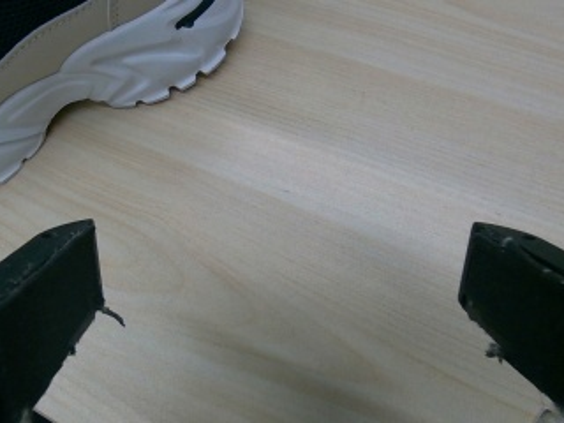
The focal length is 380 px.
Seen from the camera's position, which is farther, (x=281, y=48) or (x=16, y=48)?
(x=281, y=48)

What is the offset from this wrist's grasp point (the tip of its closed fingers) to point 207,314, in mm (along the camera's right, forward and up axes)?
(-26, 27, -32)

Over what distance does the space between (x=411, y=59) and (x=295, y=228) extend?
0.10 m

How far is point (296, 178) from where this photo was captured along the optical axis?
0.16 meters

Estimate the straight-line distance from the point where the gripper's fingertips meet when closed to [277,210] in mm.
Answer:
44

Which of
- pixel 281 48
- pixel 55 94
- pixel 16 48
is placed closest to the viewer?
pixel 16 48

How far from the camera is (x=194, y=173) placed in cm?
16.2

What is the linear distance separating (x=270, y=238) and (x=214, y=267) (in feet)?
0.08

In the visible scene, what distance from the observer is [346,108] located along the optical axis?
17.5 cm

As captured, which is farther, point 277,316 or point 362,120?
point 362,120

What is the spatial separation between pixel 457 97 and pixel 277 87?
80 mm

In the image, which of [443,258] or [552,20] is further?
[552,20]

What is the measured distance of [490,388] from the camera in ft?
0.43

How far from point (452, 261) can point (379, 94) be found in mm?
80

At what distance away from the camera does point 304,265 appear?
147 mm

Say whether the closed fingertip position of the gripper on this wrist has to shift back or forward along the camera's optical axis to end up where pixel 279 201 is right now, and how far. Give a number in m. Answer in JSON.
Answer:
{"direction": "forward", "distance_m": 0.044}

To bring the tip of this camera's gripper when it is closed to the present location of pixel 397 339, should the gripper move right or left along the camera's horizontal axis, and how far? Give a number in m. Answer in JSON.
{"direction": "right", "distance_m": 0.042}

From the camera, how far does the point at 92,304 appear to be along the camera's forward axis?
0.08 m

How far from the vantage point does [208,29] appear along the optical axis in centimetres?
16.4

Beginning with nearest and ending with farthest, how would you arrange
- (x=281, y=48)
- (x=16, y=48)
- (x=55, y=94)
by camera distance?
(x=16, y=48) → (x=55, y=94) → (x=281, y=48)

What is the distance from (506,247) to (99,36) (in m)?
0.15

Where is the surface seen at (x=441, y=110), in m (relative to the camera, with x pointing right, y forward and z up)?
(0.069, 0.174, 0.044)

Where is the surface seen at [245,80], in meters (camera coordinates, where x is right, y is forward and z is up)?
(-0.018, 0.182, 0.063)

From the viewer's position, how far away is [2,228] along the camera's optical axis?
153mm

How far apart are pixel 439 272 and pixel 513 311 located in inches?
2.71

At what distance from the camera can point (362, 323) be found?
0.14 m

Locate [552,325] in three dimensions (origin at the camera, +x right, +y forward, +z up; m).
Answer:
(0.047, 0.072, -0.020)
